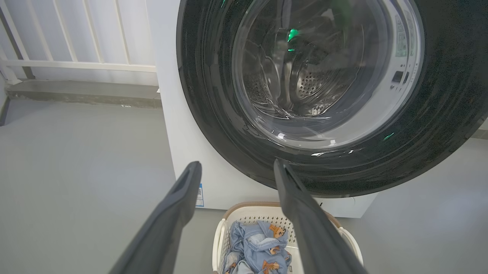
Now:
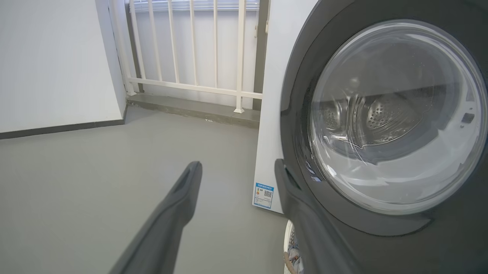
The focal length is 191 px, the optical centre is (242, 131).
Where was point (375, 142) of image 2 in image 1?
[307, 113]
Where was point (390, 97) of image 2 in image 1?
[318, 61]
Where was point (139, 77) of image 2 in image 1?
[20, 58]
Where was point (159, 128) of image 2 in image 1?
[58, 124]
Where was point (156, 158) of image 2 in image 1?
[52, 165]
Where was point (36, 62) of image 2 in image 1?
out of view
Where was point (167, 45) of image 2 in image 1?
[49, 11]
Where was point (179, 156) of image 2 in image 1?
[87, 157]
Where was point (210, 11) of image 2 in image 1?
out of view
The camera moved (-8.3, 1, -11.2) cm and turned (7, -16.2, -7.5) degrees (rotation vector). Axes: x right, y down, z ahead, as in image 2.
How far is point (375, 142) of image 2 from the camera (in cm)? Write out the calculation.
In image 1: (307, 113)
Lens distortion: small
With the camera's turn undone = (307, 113) rotated by (-7, 16.2, 7.5) degrees = (376, 149)
Shift in y = 149 - 142 = 7 px, too small to triangulate
Depth by eye: about 49.0 cm
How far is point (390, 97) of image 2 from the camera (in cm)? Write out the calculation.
In image 1: (318, 61)
Lens distortion: small
With the camera's turn undone = (318, 61) rotated by (-7, 16.2, 7.5) degrees = (395, 92)
Shift in x = 395 - 390 = 5 px, too small to triangulate
Depth by eye: about 44.0 cm
